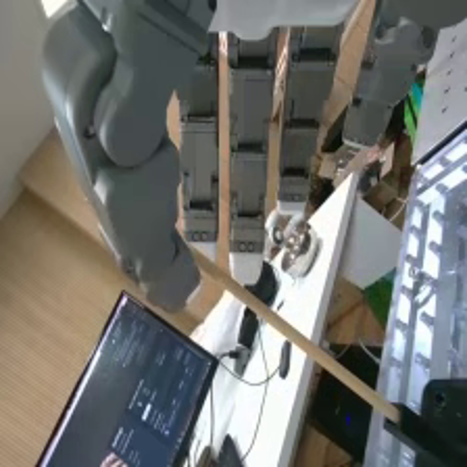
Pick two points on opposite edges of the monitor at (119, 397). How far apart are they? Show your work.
Actual size ≈ 32.8 cm
Edges: (79, 378), (190, 432)
Size in the image = √((190 - 79)² + (432 - 378)²) = 123 px
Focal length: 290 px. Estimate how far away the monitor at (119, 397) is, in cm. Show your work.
Distance from the camera = focal length × actual size / size in the image = 290 × 32.8 / 123 = 77.3 cm
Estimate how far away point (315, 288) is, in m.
0.608
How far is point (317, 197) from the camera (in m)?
3.121
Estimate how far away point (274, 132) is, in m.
3.470
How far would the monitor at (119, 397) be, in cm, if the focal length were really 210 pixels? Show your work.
Distance from the camera = focal length × actual size / size in the image = 210 × 32.8 / 123 = 56.0 cm
